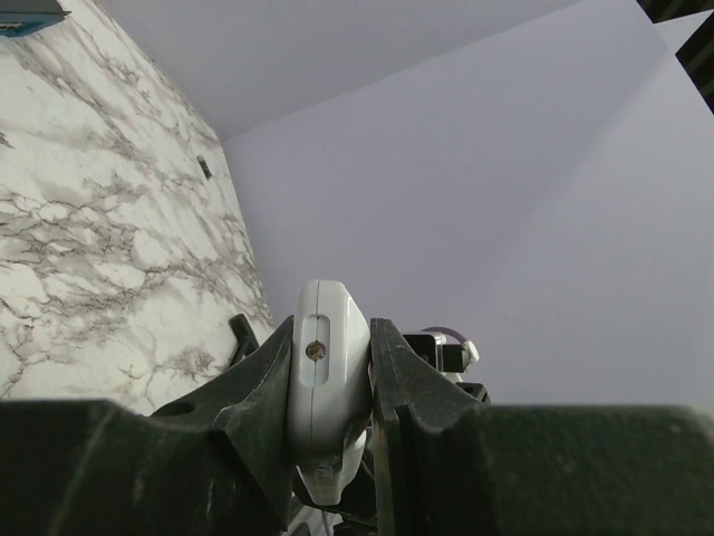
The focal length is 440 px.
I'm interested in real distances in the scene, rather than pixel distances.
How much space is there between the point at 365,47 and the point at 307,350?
0.875 m

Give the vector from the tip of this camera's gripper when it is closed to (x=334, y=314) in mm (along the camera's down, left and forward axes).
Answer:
(-8, 1, -31)

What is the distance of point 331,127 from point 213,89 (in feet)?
0.836

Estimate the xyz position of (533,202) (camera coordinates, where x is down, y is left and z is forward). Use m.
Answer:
(-0.139, -0.343, 0.860)

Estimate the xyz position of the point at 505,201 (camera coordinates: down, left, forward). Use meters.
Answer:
(-0.143, -0.291, 0.869)

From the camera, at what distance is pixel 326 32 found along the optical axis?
30.89 inches

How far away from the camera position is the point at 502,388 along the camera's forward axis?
2.640ft

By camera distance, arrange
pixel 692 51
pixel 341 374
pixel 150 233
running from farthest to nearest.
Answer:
pixel 692 51 > pixel 150 233 > pixel 341 374

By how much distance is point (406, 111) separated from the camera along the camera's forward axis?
940 mm

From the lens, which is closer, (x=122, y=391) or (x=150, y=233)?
(x=122, y=391)

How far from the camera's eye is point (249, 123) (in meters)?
0.960

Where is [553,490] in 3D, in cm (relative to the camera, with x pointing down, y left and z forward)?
(1.5, -1.3, 3.0)

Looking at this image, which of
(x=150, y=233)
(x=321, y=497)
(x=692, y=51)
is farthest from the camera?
(x=692, y=51)

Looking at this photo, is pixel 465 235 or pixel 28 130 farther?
pixel 465 235

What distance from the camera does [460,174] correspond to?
89.3cm

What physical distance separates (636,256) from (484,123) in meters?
0.393

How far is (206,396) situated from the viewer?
82mm

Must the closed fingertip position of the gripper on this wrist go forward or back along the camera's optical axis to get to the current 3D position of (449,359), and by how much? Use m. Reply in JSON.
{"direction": "forward", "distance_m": 0.207}

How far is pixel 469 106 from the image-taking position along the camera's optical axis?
0.919m

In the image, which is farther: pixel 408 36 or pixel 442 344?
pixel 408 36

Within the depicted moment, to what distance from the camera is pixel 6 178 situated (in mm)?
318

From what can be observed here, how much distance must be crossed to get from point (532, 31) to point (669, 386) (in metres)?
0.758

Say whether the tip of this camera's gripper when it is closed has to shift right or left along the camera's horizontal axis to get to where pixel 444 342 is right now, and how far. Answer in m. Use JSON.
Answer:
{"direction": "right", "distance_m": 0.076}

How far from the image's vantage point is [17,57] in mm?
378

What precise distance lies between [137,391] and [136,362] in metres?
0.027

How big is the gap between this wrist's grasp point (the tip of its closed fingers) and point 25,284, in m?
0.273

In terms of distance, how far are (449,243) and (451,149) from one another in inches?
8.03
